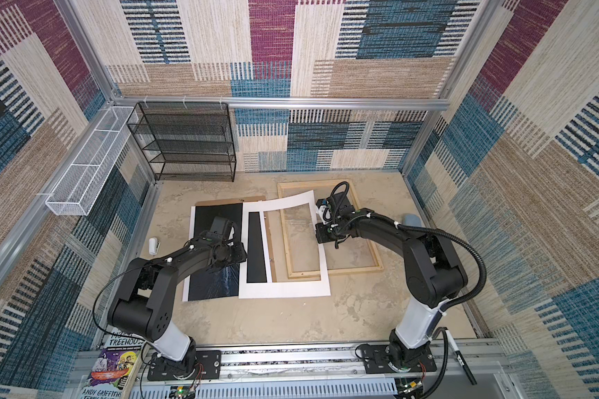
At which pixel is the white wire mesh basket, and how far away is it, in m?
(75, 193), 0.714 m
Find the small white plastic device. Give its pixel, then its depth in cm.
(154, 244), 96.4 cm
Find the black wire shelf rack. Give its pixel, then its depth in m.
(181, 141), 1.129 m
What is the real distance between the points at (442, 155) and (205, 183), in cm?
98.0
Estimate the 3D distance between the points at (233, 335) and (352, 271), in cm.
44.1
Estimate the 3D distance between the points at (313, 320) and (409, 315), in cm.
31.1
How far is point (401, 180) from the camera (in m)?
1.215
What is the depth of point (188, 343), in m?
0.653
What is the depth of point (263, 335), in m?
0.800
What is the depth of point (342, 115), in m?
1.058
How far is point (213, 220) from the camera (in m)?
0.770
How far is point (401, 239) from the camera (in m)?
0.555
